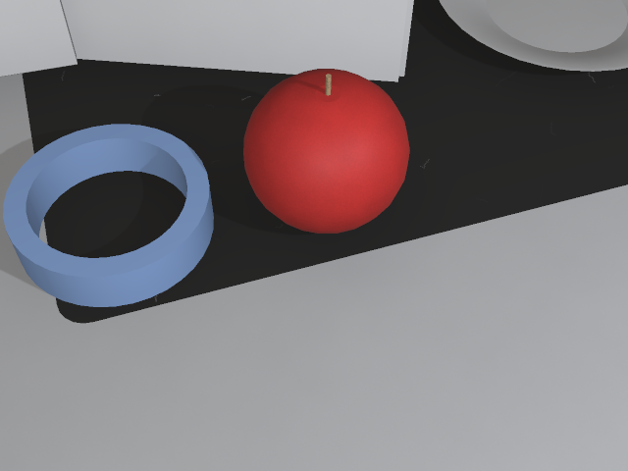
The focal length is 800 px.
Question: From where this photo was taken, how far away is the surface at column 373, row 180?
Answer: The surface at column 373, row 180 sits 0.353 m from the camera.

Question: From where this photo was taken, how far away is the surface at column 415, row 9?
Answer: The surface at column 415, row 9 sits 0.514 m from the camera.

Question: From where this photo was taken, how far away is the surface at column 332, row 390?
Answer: The surface at column 332, row 390 sits 0.345 m from the camera.

